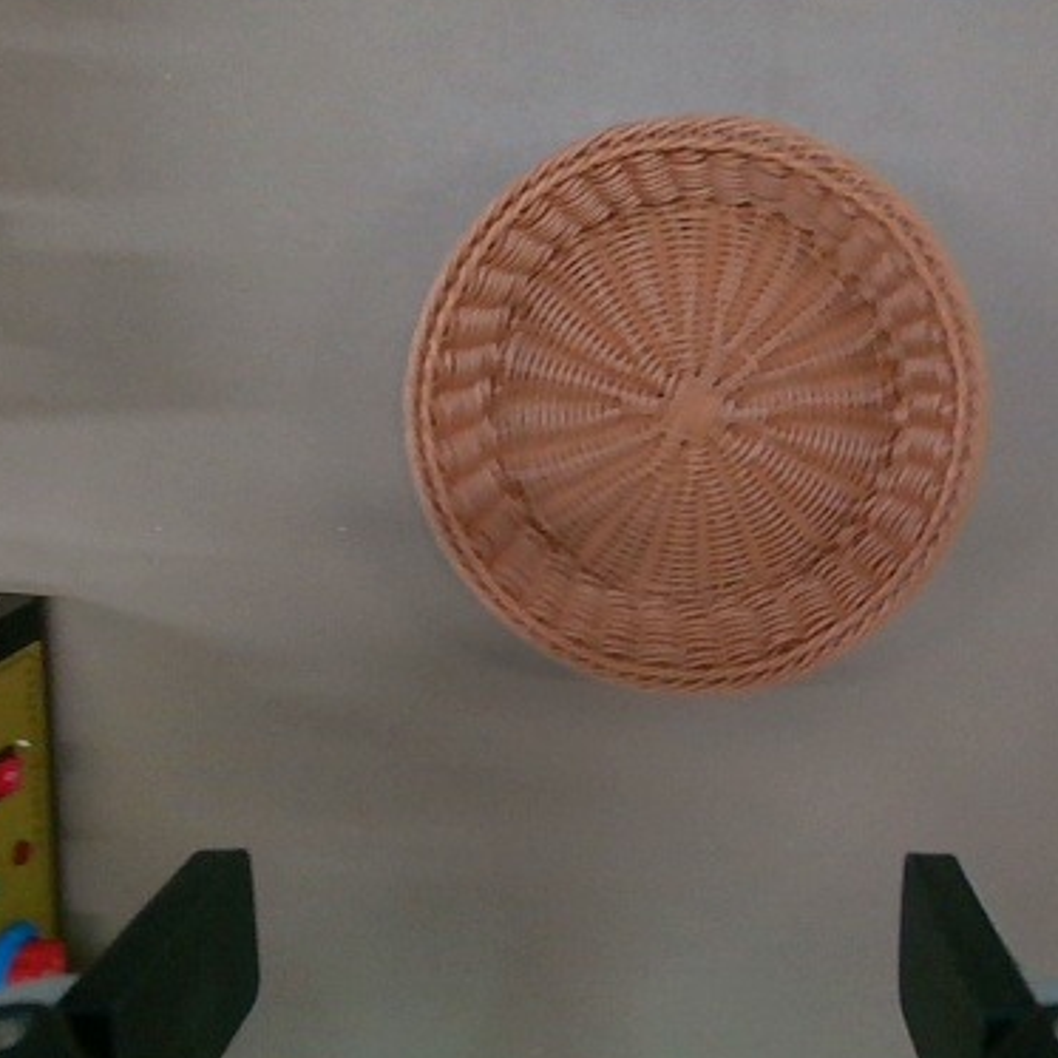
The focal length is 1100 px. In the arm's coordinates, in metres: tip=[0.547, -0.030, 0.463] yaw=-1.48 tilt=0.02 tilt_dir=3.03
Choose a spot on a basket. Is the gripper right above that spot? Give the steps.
Basket: at (696, 367)
Going straight down, the gripper lands at: (644, 464)
Error right in the image ~ 0.028 m
Error up in the image ~ 0.053 m
Image right, in the arm's axes = (cos(yaw), sin(yaw)) = (cos(-1.48), sin(-1.48)) = (0.091, -0.996)
Image up, in the arm's axes = (-sin(yaw), cos(yaw)) = (0.996, 0.091)
Move = error right * image right + error up * image up = 0.028 * (0.091, -0.996) + 0.053 * (0.996, 0.091) = (0.055, -0.023) m
New position = tip + move = (0.547, -0.030) + (0.055, -0.023) = (0.602, -0.053) m
Length of the move = sqrt(0.055**2 + (-0.023)**2) = 0.060 m
Lined up (within 0.02 m)? 0.060 >= 0.02, so no
